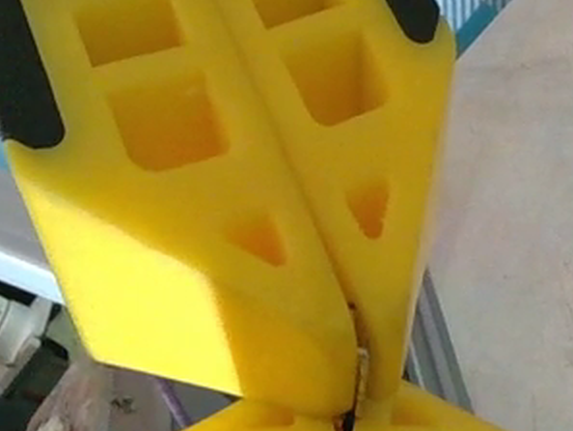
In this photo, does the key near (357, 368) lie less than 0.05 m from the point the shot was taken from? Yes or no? no
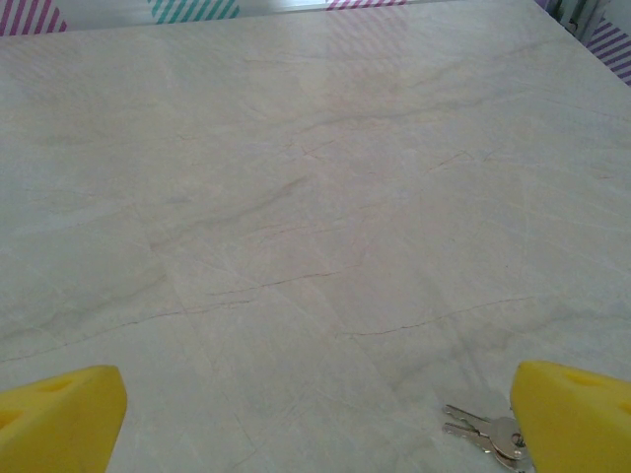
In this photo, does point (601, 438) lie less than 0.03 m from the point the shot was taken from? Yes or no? no
